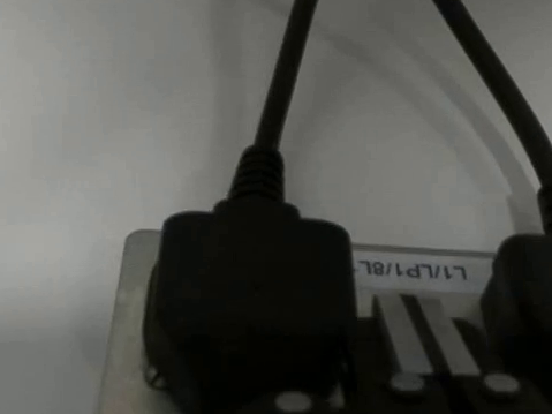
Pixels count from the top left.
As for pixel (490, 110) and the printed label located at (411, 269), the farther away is pixel (490, 110).
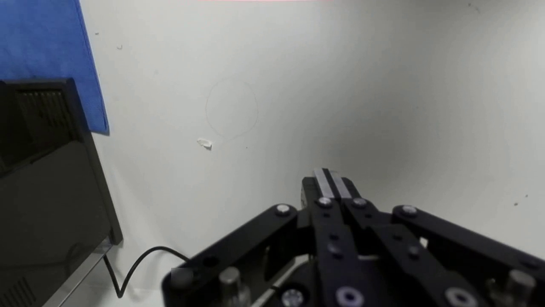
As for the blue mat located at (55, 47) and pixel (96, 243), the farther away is pixel (96, 243).
